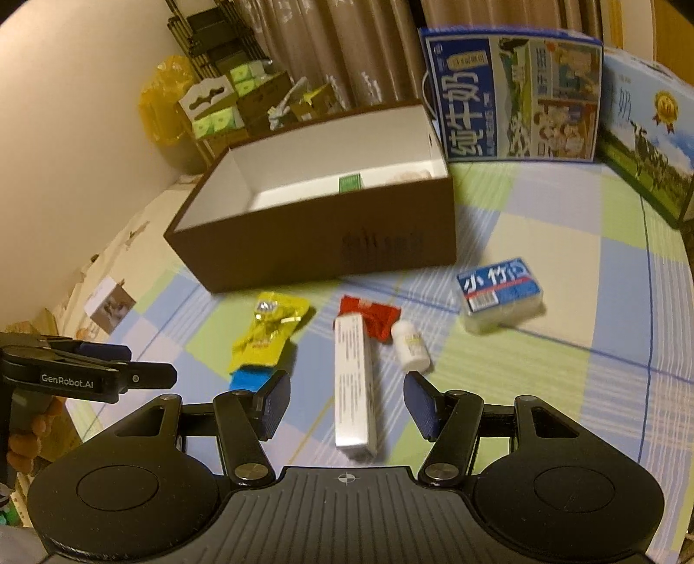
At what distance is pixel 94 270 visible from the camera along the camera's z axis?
4.244 feet

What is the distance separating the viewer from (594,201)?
0.360 m

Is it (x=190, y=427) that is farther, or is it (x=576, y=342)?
(x=576, y=342)

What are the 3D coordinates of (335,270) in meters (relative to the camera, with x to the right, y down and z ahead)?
(-0.014, -0.036, 0.388)

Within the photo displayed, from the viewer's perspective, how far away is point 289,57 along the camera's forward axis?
151.8cm

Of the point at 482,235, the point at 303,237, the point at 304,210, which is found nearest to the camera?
the point at 304,210

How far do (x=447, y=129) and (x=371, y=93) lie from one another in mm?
1432

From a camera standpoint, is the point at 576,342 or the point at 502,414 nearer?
the point at 502,414

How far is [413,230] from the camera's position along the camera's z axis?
32.8 cm

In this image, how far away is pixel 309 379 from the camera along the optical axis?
1.058 ft

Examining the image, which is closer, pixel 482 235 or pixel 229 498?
pixel 229 498

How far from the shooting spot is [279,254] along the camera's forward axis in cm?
37.2

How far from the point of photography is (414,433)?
261mm

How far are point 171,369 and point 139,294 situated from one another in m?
1.017

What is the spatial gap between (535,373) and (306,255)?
27.5cm

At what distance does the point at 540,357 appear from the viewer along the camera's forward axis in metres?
0.267

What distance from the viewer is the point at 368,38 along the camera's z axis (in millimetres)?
1236

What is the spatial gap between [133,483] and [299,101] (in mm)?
1350

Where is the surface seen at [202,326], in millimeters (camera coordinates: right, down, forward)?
(-196, 36, 412)

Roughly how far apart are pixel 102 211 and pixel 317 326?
5.583 ft

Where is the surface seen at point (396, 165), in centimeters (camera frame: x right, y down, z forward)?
(8.5, -23.1, 52.1)

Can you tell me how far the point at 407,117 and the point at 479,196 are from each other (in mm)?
169

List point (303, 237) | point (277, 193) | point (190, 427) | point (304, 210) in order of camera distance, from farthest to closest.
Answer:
1. point (277, 193)
2. point (303, 237)
3. point (304, 210)
4. point (190, 427)
